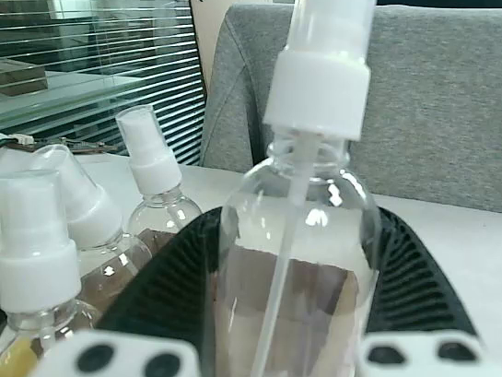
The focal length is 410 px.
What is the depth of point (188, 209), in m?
0.220
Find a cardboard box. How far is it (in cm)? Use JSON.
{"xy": [21, 76], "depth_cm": 83.5}
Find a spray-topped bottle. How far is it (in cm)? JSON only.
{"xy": [299, 230], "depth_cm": 10.5}
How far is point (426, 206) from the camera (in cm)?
40.2
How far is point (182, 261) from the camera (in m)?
0.103
